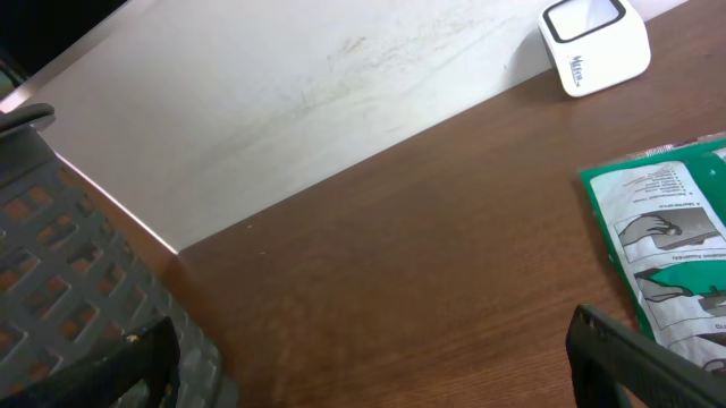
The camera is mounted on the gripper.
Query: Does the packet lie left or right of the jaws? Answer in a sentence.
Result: Pretty sure it's right.
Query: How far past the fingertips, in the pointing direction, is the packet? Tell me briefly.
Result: Around 17 cm forward.
